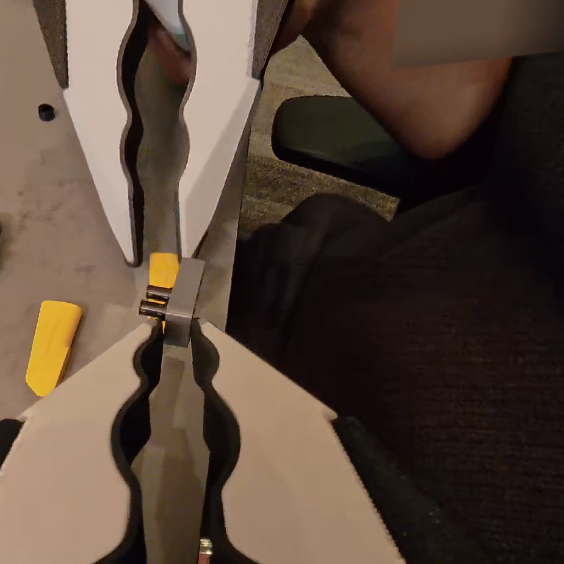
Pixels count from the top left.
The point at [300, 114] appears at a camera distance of 440mm.
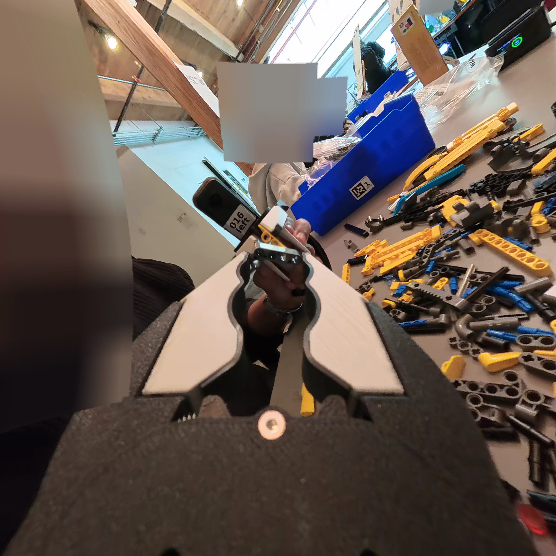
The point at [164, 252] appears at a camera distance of 4557mm.
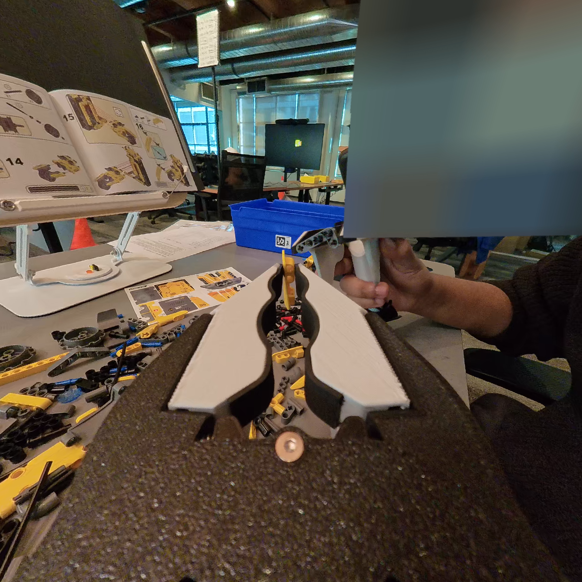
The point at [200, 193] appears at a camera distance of 2178mm.
